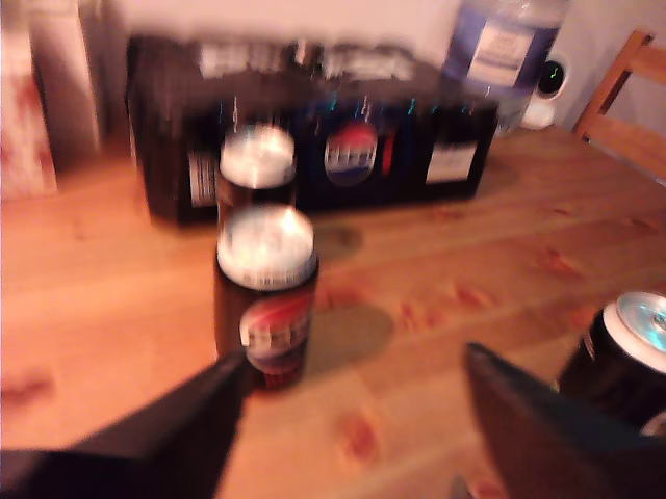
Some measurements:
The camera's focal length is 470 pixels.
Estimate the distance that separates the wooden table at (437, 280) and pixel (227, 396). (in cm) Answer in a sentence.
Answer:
The distance from the wooden table at (437, 280) to pixel (227, 396) is 36.9 cm.
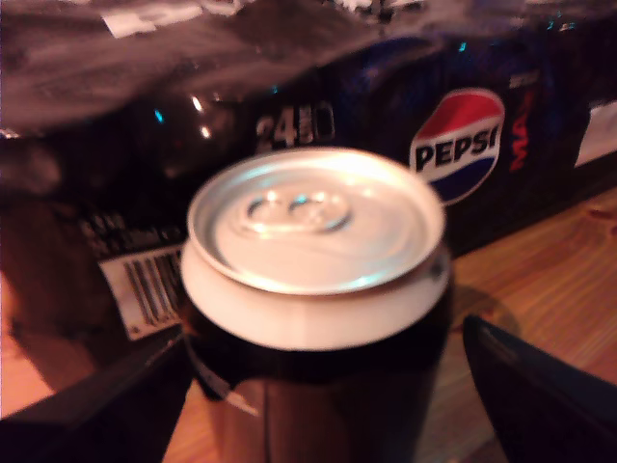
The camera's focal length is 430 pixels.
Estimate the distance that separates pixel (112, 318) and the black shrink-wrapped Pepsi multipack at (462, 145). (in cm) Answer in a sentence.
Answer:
The distance from pixel (112, 318) to the black shrink-wrapped Pepsi multipack at (462, 145) is 16.7 cm.
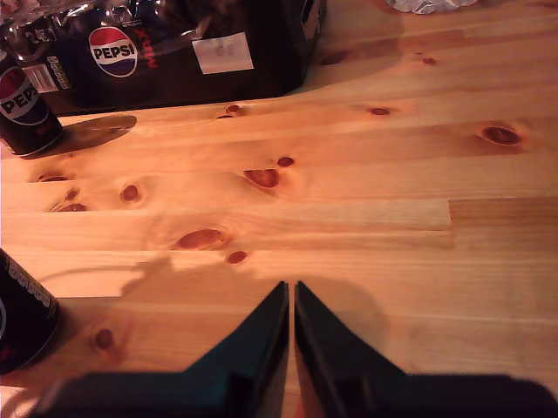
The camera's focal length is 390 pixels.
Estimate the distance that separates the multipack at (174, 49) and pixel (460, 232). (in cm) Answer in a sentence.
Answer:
The distance from the multipack at (174, 49) to pixel (460, 232) is 34.3 cm.
